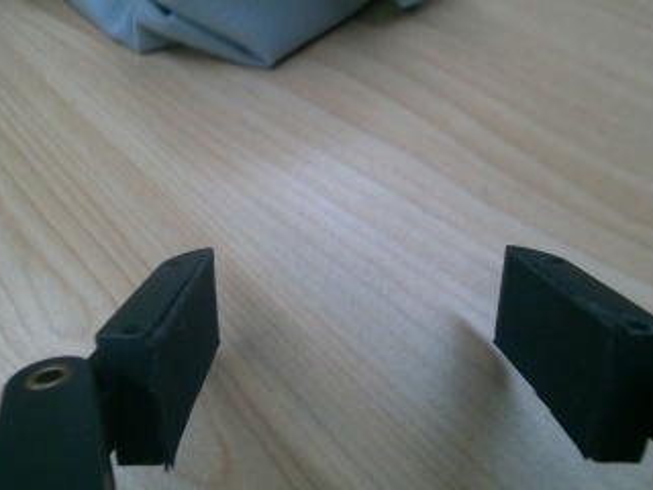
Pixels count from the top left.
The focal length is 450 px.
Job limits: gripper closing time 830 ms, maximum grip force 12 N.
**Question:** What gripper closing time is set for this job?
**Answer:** 830 ms

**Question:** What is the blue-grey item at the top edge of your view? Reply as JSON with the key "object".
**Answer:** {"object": "folded or bunched fabric"}

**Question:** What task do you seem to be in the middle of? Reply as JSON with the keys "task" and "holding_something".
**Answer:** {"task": "possibly approaching some fabric to handle it, though the exact task is unclear", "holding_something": false}

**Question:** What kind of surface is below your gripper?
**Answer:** It is a light surface with a wood-grain pattern.

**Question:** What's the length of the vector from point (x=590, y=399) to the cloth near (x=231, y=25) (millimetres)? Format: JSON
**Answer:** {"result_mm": 142}

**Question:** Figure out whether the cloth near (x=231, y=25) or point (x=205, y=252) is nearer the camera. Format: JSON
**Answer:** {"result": "point (x=205, y=252)"}

